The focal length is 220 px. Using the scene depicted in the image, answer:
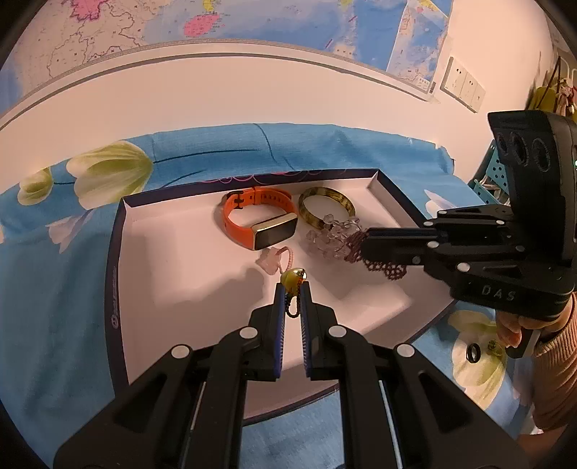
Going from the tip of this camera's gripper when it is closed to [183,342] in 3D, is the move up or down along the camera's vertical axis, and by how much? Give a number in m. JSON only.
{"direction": "down", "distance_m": 0.037}

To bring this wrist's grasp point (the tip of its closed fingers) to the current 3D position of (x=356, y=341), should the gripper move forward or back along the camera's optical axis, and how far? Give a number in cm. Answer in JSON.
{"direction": "back", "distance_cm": 5.8}

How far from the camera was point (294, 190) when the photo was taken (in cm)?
23.3

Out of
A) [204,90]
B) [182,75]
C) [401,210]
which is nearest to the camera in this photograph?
[182,75]

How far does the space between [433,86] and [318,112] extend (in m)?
0.276

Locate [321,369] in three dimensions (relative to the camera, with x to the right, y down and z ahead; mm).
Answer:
(11, 48, 66)

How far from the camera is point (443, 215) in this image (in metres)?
0.143

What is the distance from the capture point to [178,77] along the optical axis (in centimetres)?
17.8

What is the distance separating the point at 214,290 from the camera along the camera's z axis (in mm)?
151

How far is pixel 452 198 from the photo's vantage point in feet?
1.106

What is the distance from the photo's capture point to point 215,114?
23.2 centimetres

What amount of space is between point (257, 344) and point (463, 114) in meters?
0.677

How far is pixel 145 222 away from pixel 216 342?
127 millimetres

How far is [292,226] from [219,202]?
0.243 ft

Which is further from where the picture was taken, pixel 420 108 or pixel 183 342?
pixel 420 108

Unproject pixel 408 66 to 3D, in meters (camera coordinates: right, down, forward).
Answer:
(0.202, -0.284, 0.258)

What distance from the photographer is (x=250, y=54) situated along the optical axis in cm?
19.1

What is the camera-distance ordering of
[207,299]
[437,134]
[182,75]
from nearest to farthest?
[207,299] → [182,75] → [437,134]

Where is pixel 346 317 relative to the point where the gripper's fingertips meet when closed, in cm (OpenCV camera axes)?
(4.3, 3.0, 2.6)

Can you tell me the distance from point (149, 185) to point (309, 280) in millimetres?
221

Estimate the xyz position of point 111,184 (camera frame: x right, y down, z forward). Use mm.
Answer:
(-219, -58, 203)

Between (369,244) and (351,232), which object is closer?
(369,244)

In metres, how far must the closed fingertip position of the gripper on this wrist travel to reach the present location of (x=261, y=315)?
0.038

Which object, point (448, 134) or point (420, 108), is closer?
point (420, 108)

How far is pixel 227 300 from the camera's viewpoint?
0.487 feet

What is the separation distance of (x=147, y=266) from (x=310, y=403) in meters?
0.150

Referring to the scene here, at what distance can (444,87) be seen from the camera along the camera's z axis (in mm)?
311
